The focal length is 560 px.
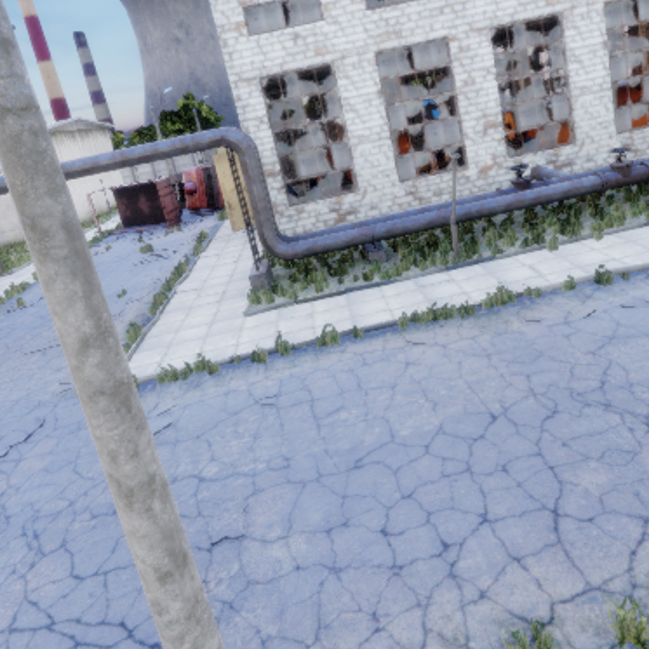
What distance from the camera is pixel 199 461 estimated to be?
1006cm

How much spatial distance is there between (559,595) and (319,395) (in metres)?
5.75

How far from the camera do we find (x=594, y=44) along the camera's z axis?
19939 mm

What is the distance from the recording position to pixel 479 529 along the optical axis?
7267 millimetres

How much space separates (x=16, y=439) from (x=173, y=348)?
4188 mm

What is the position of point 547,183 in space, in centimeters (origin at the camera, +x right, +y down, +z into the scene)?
(768, -489, 1848)

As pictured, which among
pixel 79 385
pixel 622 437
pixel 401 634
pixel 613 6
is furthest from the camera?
pixel 613 6

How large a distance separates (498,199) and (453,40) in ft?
22.9

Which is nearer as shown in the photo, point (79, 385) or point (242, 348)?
point (79, 385)

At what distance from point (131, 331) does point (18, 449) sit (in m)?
5.00

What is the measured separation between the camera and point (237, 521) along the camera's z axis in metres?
8.40

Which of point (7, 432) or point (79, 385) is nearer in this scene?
point (79, 385)

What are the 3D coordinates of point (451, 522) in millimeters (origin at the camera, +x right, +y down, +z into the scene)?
(1610, 2432, 7473)

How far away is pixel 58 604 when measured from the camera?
7835 mm

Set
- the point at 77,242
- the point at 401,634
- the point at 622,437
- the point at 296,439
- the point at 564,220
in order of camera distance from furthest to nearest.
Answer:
the point at 564,220
the point at 296,439
the point at 622,437
the point at 401,634
the point at 77,242

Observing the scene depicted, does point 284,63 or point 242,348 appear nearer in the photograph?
point 242,348

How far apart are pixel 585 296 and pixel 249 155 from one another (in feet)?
34.0

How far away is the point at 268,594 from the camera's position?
7.16 meters

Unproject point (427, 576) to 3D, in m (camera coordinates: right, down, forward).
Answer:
(1.18, 2.80, 6.84)

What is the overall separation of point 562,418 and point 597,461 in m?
1.09

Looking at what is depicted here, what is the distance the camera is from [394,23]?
63.6 feet

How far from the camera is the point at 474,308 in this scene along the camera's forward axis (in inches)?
510

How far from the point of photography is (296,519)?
8.21 m
